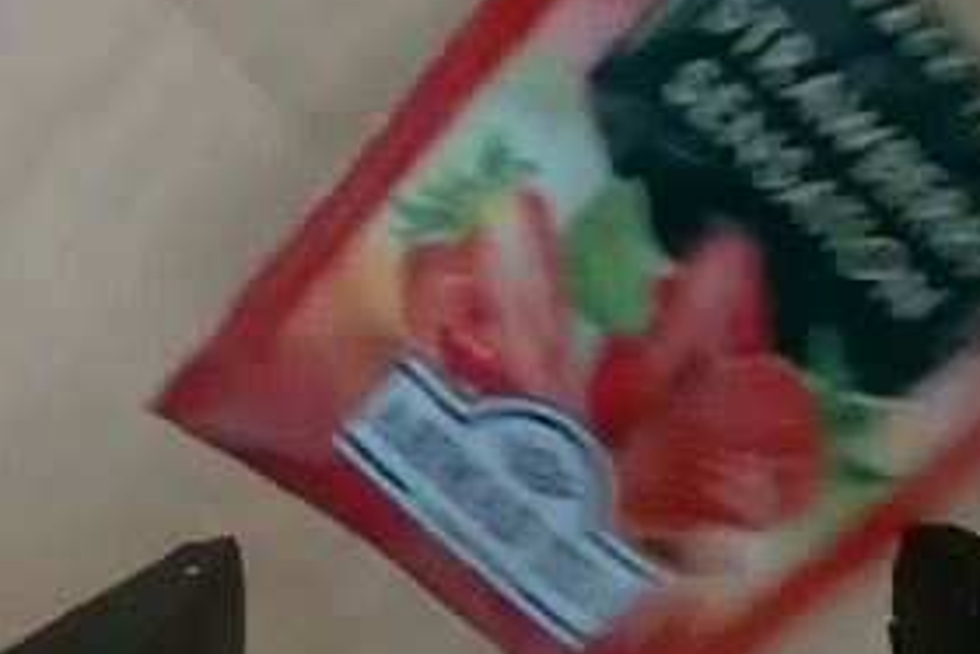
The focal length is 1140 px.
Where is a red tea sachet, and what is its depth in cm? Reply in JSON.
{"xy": [673, 320], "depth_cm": 10.9}
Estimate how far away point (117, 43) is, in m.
0.11
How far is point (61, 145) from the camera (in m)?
0.12
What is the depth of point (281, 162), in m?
0.11
